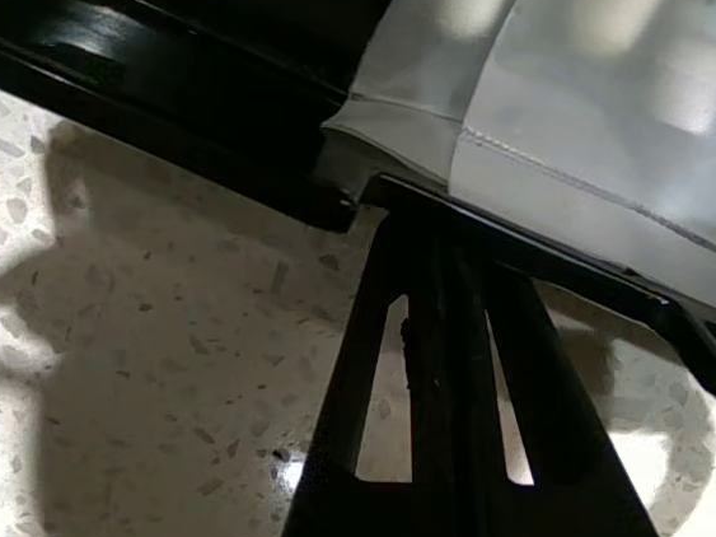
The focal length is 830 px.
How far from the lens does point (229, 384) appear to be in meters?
0.158

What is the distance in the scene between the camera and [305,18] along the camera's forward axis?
13.2 centimetres

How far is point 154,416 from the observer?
16.2cm

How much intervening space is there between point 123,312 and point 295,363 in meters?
0.033

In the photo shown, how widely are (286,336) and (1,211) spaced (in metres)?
0.056

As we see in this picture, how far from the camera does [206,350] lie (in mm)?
156

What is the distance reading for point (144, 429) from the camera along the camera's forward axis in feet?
0.533

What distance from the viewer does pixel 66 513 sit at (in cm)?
17.1

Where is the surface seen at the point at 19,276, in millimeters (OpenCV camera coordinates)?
(-62, 2, 152)

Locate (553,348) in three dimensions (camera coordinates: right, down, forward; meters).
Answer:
(0.024, 0.010, 0.103)

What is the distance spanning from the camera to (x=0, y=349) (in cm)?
15.8

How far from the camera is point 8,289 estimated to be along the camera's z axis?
15.3cm

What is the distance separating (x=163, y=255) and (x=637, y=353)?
0.289ft

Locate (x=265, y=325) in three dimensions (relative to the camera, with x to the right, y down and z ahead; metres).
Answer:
(-0.017, 0.010, 0.153)

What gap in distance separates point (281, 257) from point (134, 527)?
0.223 feet

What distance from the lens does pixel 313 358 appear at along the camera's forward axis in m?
0.156
